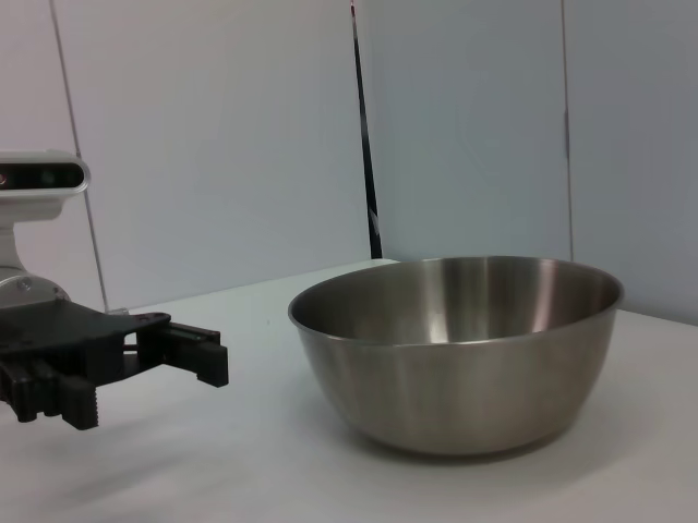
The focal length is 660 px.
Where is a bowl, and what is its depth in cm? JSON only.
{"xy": [458, 349], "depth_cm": 34.9}
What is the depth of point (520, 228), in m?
0.783
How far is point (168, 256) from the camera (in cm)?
91.9
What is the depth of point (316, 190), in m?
1.024
